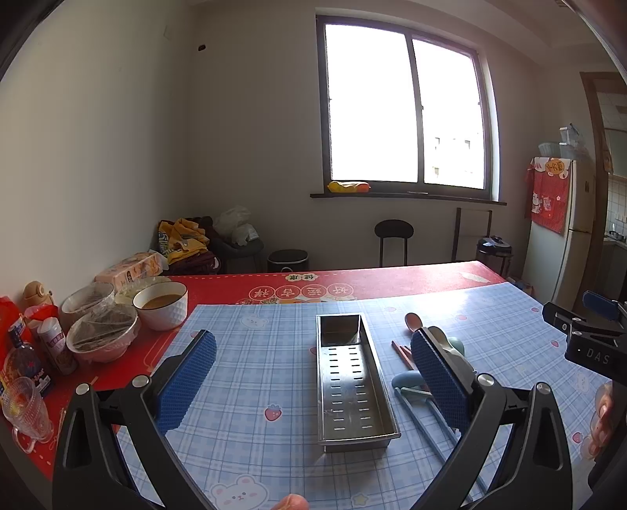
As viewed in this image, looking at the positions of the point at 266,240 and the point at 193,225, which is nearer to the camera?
the point at 193,225

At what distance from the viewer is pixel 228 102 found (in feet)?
3.94

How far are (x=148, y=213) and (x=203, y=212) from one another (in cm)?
48.2

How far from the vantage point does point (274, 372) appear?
380 mm

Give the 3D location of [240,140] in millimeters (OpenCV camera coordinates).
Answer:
(-432, -728, 1286)

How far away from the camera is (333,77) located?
1279 mm

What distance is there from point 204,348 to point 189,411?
0.981 feet

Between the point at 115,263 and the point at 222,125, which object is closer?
the point at 115,263

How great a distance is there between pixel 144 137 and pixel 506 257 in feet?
6.86

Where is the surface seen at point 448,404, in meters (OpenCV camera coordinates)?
(0.049, 0.051, 0.065)

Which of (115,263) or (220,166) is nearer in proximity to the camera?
(115,263)

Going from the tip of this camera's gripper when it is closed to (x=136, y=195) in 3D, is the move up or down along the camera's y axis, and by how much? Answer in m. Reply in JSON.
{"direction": "up", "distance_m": 0.315}

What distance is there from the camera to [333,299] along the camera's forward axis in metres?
0.62

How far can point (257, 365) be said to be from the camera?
0.40 metres

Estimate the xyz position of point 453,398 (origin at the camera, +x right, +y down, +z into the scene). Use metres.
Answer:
(0.050, 0.048, 0.063)

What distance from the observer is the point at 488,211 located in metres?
1.47

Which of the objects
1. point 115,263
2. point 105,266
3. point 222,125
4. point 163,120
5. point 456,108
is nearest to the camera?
point 105,266

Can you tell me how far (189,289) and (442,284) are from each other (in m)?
0.78

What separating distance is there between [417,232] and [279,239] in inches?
35.65

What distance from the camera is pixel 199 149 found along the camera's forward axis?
127.6cm

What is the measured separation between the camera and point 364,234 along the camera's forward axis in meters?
1.49

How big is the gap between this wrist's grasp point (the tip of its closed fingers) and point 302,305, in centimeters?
47.3

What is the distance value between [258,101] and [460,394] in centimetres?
158.4

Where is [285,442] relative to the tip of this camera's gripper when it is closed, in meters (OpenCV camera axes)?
(-0.033, 0.201, 0.117)

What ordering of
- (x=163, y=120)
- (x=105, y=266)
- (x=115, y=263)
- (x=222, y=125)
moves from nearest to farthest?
1. (x=105, y=266)
2. (x=115, y=263)
3. (x=163, y=120)
4. (x=222, y=125)

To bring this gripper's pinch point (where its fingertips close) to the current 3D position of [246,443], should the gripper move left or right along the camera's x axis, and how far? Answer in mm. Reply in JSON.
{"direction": "left", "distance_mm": 86}

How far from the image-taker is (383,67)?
124.8 cm
